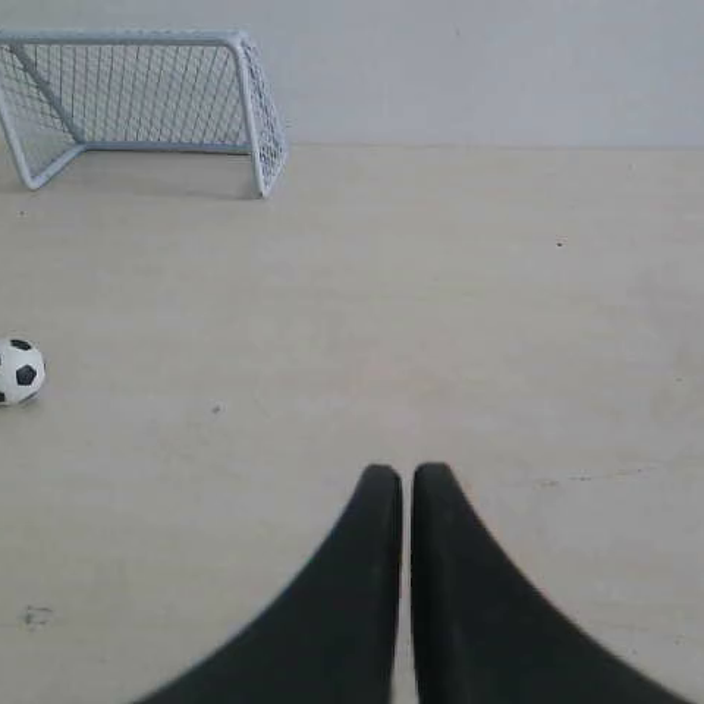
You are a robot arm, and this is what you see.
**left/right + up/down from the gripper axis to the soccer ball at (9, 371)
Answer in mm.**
206 millimetres to the left, 85 millimetres down.

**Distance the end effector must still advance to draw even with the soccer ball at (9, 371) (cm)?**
24.8 centimetres.

